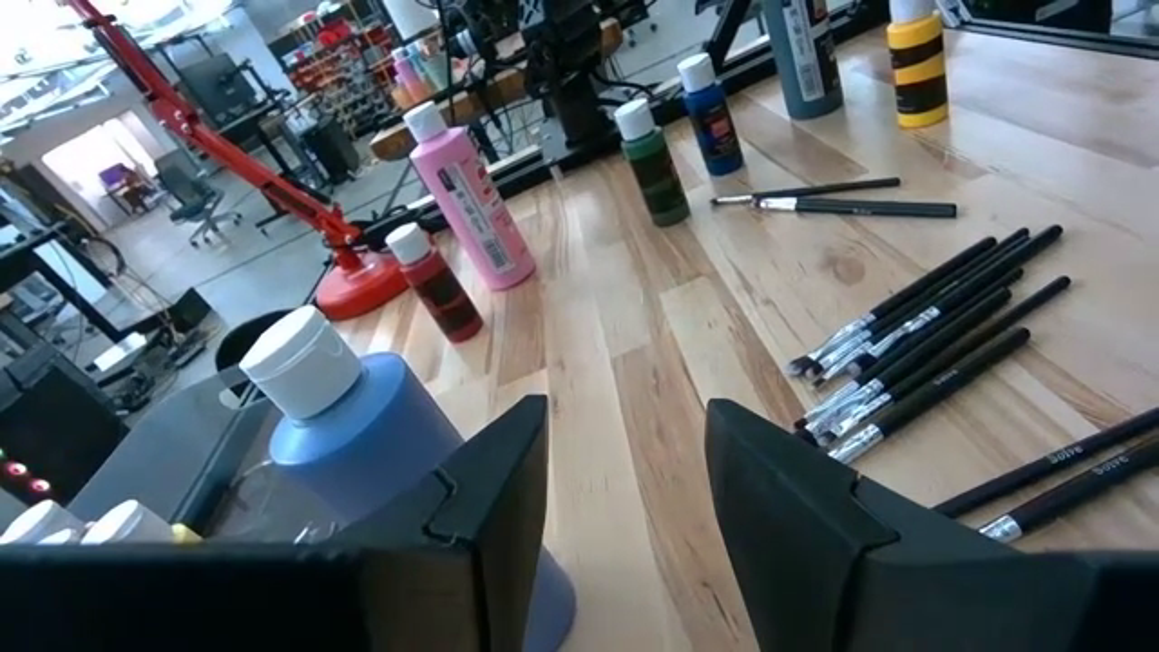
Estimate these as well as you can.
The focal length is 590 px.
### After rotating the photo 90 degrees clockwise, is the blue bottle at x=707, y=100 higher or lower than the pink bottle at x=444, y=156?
Lower

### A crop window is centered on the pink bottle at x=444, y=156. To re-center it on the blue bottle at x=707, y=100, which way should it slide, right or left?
Right

